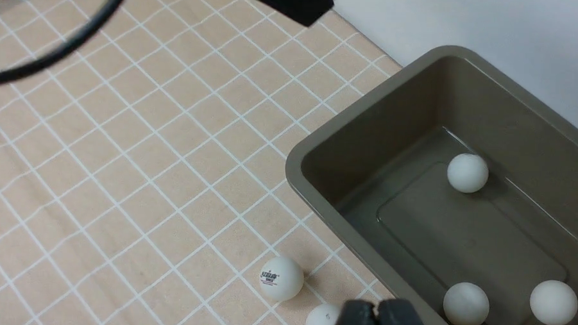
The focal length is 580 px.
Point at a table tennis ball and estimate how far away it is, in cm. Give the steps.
Pixel: (553, 300)
Opposite edges: (530, 303), (577, 303)
Apparent span = 577 - 530 = 47 px
Real span ≈ 3.9 cm
Depth = focal length · real span / apparent span = 580 · 3.9 / 47 = 48.1 cm
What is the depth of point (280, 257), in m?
0.53
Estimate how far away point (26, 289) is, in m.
0.54
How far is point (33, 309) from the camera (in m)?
0.54
